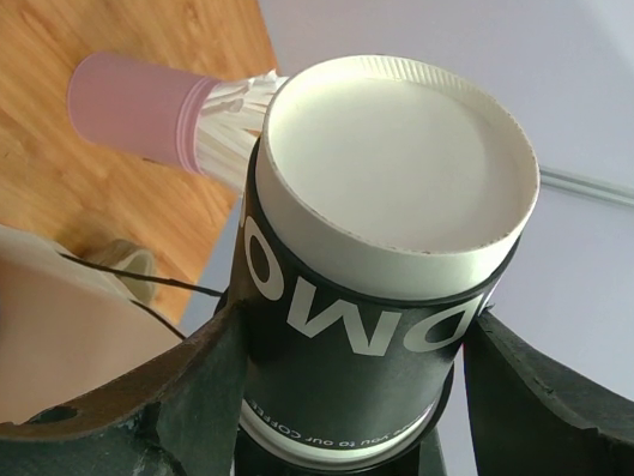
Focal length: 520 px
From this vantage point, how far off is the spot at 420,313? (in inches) I'd say 4.2 inches.
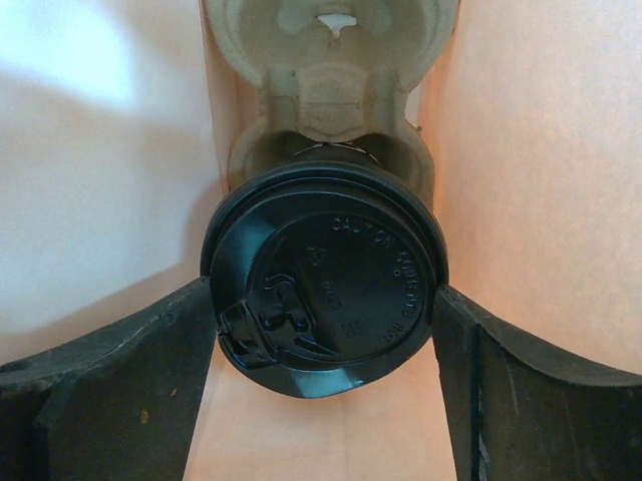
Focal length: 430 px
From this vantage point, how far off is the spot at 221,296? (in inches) I'd say 5.6 inches.
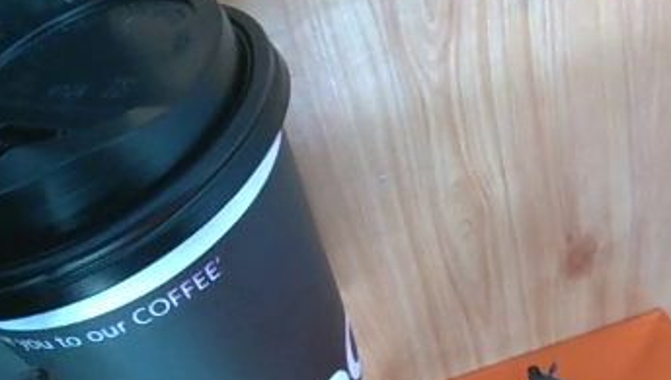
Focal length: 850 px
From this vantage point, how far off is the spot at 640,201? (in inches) I'd say 10.8 inches.
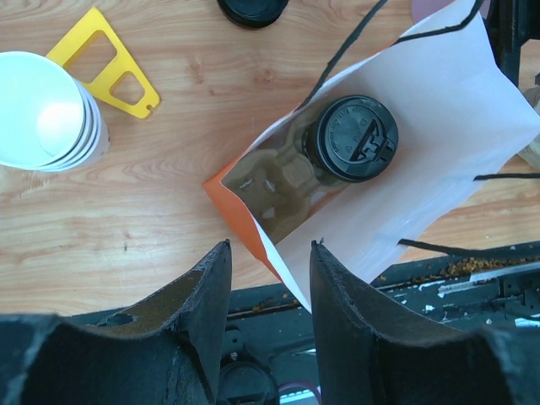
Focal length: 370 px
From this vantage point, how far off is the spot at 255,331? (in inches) I'd say 19.2 inches.
